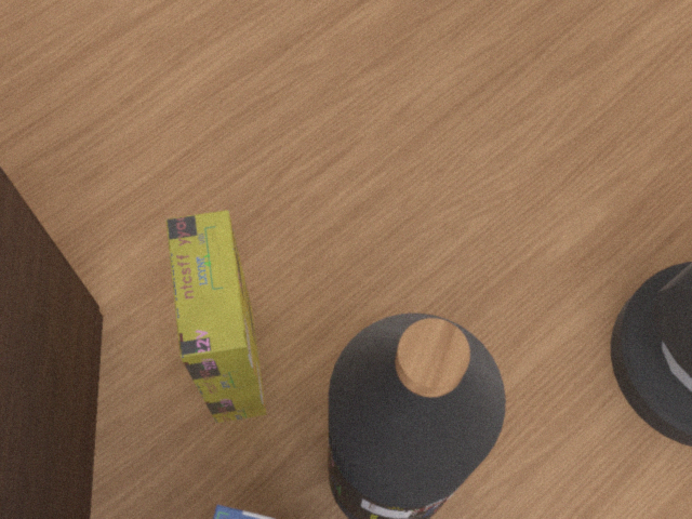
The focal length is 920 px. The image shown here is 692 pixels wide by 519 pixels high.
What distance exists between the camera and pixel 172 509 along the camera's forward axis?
0.656 metres

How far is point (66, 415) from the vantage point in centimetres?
59.9

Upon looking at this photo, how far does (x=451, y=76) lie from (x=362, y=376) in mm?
437

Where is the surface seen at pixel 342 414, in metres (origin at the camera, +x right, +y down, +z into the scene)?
(-0.002, 0.074, 0.439)

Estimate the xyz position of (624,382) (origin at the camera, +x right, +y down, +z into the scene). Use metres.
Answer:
(0.206, 0.091, 0.678)

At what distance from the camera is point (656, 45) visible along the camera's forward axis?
2.666 feet

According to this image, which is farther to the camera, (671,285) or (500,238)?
(500,238)

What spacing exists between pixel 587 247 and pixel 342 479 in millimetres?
317

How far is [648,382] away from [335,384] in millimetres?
310

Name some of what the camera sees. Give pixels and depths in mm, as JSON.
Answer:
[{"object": "bottle", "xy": [410, 416], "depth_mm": 405}, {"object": "box", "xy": [215, 316], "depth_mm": 523}]

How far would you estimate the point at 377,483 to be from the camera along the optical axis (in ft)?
1.490

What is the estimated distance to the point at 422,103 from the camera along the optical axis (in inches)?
30.95

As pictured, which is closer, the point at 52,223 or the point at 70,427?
the point at 70,427

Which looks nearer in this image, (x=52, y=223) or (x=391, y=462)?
(x=391, y=462)

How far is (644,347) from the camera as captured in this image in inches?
26.41

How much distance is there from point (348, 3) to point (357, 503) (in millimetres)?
463

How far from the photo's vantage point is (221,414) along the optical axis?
0.657 metres

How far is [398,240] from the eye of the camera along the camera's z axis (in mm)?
737
